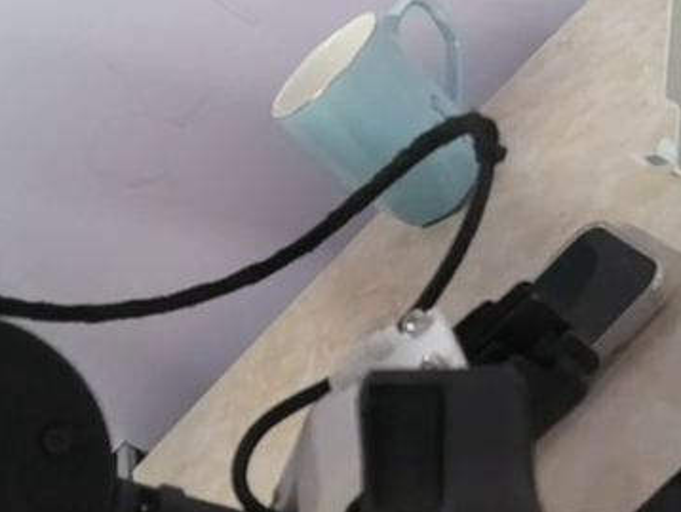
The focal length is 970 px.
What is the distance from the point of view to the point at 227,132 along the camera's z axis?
2.182 feet

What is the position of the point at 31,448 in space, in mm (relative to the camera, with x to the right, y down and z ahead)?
(-54, 33, 164)

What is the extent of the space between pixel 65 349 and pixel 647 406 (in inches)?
18.17

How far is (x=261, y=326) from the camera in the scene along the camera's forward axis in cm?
71.4

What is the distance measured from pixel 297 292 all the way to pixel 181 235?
95 millimetres

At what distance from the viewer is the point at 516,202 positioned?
522 millimetres

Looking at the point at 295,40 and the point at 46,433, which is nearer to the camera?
the point at 46,433

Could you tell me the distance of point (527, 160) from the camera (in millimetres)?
546

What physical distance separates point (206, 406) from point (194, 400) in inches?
2.89

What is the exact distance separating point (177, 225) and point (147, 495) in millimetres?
449

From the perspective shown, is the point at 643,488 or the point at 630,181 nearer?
the point at 643,488

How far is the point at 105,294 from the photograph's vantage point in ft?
2.23

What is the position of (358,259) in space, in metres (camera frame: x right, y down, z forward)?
(0.012, 0.002, 0.625)

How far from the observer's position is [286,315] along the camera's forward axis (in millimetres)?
652

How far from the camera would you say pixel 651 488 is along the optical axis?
316mm

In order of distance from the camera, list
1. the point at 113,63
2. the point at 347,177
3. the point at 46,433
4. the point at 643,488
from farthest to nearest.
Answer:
the point at 113,63, the point at 347,177, the point at 643,488, the point at 46,433

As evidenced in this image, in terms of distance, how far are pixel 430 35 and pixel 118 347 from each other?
1.026 feet

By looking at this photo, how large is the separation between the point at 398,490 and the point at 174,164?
0.55 meters

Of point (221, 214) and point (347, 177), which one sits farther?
point (221, 214)

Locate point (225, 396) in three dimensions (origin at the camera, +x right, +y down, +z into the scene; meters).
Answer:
(-0.076, 0.093, 0.636)

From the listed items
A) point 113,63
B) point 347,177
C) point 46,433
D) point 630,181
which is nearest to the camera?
point 46,433

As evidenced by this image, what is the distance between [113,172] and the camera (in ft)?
2.15

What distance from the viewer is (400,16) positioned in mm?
560
